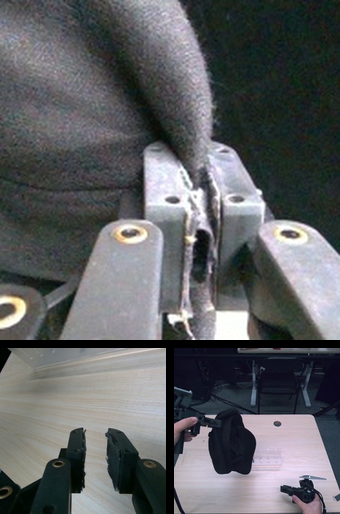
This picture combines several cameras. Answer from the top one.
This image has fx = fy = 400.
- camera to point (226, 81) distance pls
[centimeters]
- Maybe 133.5 centimeters.
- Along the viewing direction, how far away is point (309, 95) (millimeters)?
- 1212 millimeters.
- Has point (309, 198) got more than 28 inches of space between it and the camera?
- yes
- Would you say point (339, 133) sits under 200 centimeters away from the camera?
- yes
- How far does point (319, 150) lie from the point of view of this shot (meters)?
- 1.245 meters.
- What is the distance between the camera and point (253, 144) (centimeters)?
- I'd say 135.0 centimeters.
